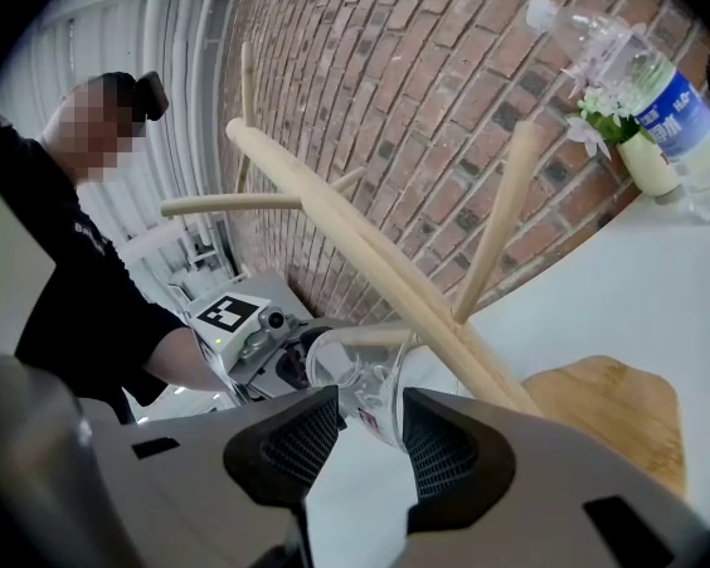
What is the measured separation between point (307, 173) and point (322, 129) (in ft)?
1.75

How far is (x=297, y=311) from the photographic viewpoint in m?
0.94

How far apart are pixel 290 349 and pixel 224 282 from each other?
2.62m

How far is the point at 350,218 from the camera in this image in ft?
0.28

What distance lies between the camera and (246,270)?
1526mm

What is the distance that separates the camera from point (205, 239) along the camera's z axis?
1.57 m

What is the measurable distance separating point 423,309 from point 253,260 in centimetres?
173.1

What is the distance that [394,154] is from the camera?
37.0 centimetres

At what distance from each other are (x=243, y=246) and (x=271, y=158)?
5.923 ft

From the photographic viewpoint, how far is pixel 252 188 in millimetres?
945

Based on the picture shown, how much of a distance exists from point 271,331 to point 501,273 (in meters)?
0.41

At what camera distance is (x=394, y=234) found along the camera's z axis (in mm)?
473

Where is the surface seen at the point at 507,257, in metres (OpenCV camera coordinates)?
(0.292, -0.054, 0.302)

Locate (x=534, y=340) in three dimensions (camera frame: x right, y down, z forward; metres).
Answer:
(0.216, 0.067, 0.170)

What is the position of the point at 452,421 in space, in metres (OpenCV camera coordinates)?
(0.039, 0.056, 0.061)

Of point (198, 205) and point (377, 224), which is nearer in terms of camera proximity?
point (198, 205)

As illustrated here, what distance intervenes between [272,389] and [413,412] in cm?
11.8

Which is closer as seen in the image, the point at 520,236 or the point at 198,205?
the point at 198,205

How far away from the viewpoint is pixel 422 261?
45.1 centimetres

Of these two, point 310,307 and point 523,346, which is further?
point 310,307

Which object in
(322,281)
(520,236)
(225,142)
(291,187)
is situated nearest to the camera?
(291,187)

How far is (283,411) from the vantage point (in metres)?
0.07

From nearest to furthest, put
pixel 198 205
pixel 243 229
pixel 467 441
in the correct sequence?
pixel 467 441
pixel 198 205
pixel 243 229
